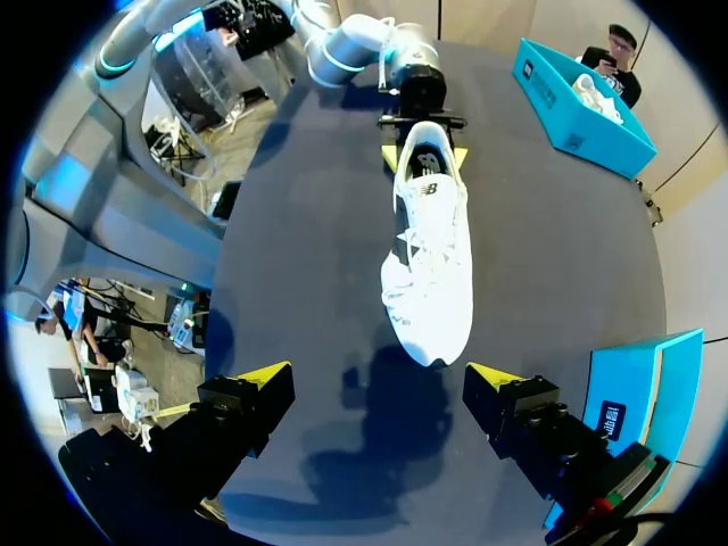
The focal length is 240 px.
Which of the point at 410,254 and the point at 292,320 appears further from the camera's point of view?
the point at 292,320

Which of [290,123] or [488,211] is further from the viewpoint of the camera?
[290,123]

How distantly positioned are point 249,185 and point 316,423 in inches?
17.06

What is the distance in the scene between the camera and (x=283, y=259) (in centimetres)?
34.6

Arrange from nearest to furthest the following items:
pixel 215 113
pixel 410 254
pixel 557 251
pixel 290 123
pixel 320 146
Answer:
pixel 410 254 → pixel 557 251 → pixel 320 146 → pixel 290 123 → pixel 215 113

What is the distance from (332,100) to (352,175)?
260 mm

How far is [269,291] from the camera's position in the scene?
1.104ft

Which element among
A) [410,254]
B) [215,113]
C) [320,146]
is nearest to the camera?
[410,254]

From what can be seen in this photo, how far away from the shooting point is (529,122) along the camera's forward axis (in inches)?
14.73

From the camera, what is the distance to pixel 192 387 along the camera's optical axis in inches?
42.30

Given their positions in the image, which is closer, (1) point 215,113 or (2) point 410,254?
(2) point 410,254

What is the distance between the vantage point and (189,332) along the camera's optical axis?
0.763 m

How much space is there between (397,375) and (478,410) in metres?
0.220

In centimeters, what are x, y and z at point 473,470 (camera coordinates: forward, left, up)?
(24.3, -13.6, -27.4)

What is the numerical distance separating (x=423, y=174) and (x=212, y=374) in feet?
1.539

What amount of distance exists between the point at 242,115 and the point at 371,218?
93.75 inches

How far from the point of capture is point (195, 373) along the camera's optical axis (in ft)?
3.580

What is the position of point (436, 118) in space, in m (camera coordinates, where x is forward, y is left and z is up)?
(0.302, -0.088, 0.249)

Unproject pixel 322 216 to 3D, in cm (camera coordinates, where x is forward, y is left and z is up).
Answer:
(35.6, 8.9, 9.9)

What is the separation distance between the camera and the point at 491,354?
284mm

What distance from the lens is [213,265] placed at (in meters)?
0.653

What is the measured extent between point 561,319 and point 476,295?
0.492ft

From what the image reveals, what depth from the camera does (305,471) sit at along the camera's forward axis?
0.264 metres
